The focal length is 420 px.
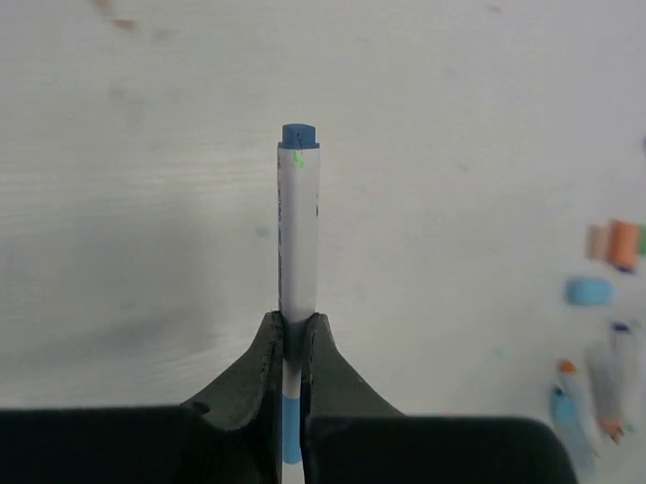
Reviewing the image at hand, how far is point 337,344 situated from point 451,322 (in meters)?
0.091

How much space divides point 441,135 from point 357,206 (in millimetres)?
80

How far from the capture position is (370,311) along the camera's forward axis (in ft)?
0.861

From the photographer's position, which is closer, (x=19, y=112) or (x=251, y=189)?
(x=19, y=112)

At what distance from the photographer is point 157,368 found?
0.206m

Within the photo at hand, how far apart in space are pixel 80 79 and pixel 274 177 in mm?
98

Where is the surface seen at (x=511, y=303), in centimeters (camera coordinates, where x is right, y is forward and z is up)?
(14.5, 32.2, -4.7)

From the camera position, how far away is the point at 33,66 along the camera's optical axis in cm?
17.6

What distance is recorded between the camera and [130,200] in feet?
0.644

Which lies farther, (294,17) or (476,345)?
(476,345)

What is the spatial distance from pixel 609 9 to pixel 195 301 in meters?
0.408

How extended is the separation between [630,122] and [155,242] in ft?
1.370

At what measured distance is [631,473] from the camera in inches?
16.60

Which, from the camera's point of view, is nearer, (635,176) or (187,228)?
(187,228)

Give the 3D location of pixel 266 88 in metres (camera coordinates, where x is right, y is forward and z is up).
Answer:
(-0.030, 0.223, 0.081)

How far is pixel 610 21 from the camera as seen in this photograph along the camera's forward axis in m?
0.358

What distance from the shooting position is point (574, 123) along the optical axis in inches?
13.58

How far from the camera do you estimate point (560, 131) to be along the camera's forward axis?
1.105 ft

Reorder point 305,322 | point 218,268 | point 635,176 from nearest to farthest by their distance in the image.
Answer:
point 305,322
point 218,268
point 635,176

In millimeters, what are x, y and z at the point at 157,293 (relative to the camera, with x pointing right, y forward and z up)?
(-80, 204, -25)

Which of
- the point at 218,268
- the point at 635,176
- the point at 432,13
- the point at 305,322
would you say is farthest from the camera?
the point at 635,176

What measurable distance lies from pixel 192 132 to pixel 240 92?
3.3 centimetres

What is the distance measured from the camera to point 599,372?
1.262 ft
